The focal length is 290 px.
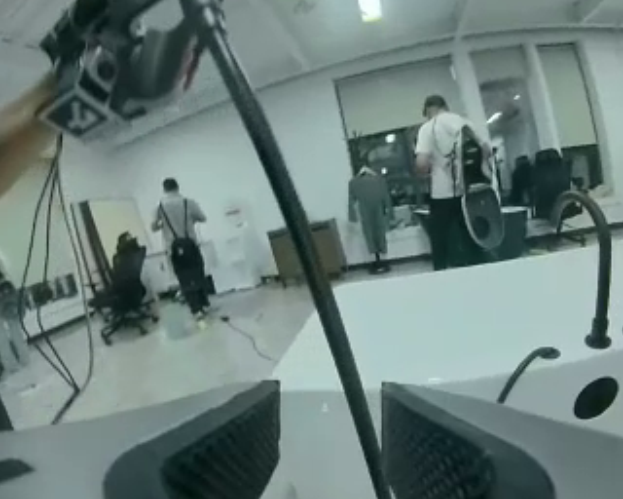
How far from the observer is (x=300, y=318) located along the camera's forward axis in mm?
2533

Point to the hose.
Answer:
[302, 242]

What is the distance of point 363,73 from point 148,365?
3.823 meters

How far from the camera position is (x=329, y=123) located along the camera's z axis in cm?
349.1

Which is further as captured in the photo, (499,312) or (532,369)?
(499,312)

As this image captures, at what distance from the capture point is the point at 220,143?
3.803 meters

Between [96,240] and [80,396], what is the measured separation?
2.786 m

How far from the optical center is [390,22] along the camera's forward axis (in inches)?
102.95

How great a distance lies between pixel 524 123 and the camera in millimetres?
2985

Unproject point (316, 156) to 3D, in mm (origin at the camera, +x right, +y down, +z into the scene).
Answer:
(53, -1167, 3597)

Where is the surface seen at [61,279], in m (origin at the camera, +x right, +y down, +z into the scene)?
(-3.613, 0.455, 3.566)

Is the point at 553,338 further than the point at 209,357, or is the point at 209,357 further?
the point at 209,357

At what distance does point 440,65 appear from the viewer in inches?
119.72

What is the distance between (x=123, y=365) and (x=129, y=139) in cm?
356.6

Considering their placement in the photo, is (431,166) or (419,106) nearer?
(431,166)

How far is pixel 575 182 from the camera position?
9.178 ft

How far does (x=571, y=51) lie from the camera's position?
2.496 m

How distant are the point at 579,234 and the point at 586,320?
3540mm
